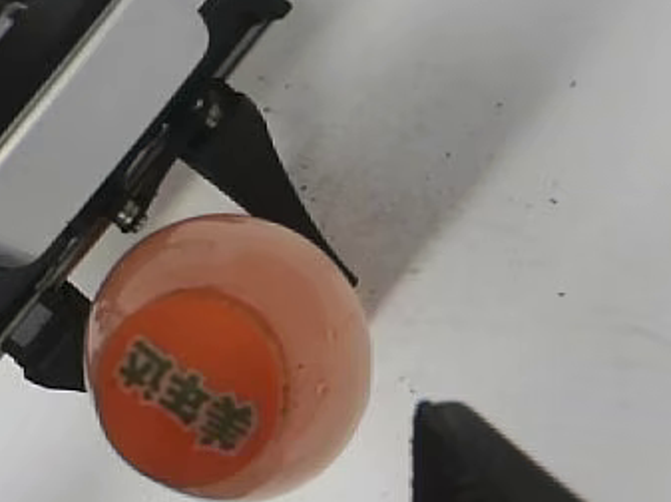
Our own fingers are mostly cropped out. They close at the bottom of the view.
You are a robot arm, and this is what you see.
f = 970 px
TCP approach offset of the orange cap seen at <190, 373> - 26 mm
